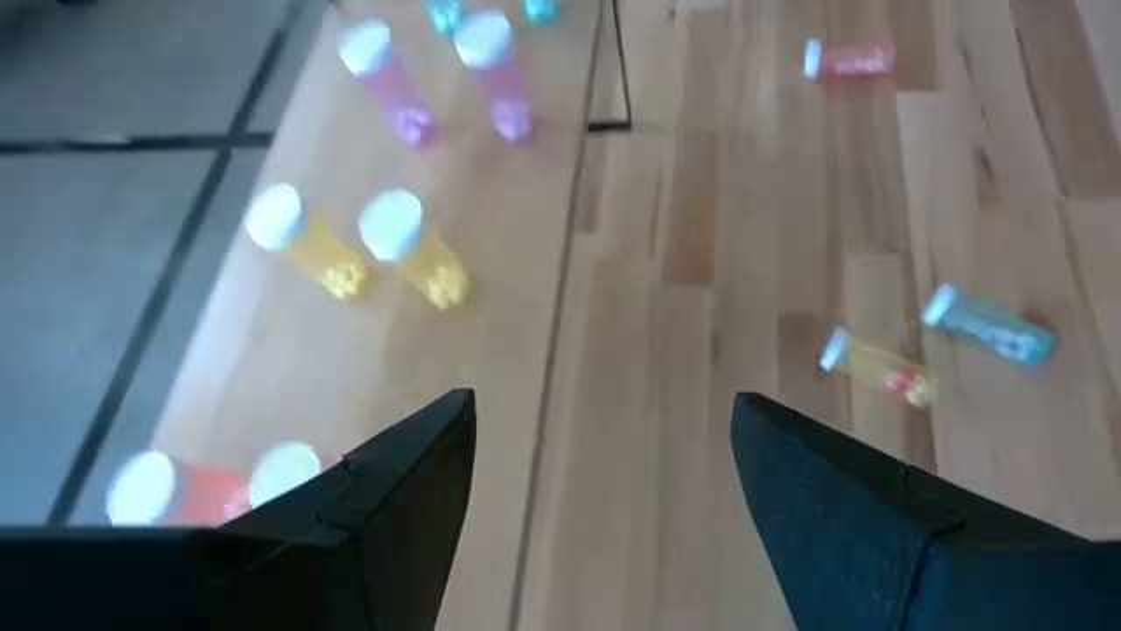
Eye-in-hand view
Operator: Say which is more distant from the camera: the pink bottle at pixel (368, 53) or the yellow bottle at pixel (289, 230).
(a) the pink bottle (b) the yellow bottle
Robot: (a) the pink bottle
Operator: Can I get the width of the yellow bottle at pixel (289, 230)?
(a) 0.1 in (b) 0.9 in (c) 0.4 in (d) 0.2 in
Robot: (b) 0.9 in
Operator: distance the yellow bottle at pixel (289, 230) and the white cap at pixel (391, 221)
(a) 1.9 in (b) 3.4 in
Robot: (a) 1.9 in
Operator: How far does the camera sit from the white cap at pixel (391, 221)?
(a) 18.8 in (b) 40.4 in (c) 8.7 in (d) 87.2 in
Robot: (c) 8.7 in
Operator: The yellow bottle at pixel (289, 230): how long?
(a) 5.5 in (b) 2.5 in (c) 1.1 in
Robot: (b) 2.5 in
